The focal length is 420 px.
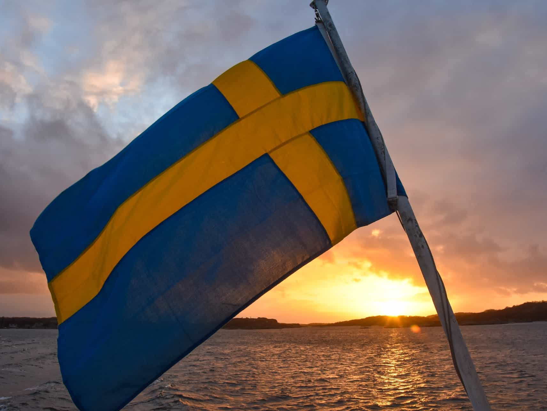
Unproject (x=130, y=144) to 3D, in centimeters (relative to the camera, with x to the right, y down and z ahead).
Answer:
(-137, -59, 403)

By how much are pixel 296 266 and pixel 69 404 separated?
56.4 feet

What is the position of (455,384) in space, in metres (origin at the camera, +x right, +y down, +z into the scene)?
(9.24, 9.10, 21.41)

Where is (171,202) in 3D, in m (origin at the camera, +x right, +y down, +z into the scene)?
(-0.85, -0.03, 3.50)

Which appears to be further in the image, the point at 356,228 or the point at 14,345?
the point at 14,345

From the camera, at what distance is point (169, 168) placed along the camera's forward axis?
3.67 meters

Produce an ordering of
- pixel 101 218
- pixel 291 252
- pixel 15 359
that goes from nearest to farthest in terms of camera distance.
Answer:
1. pixel 291 252
2. pixel 101 218
3. pixel 15 359

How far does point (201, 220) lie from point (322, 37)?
2.09 m

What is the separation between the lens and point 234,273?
320cm

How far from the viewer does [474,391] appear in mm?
2664

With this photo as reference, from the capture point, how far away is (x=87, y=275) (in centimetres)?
380

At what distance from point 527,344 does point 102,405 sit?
6712 centimetres

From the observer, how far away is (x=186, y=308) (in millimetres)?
3155

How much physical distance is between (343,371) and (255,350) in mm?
31279

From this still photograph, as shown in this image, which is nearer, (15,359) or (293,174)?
(293,174)

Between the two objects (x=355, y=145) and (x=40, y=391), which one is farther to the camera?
(x=40, y=391)

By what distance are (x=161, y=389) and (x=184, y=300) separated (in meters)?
19.0

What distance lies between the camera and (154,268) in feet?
10.8

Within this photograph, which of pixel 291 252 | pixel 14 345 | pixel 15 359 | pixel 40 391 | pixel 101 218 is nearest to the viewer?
pixel 291 252

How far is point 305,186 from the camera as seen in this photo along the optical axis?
3.37m

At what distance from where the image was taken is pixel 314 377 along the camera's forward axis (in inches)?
979

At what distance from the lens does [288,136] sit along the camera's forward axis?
11.7ft

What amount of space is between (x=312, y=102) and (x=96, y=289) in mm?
2478
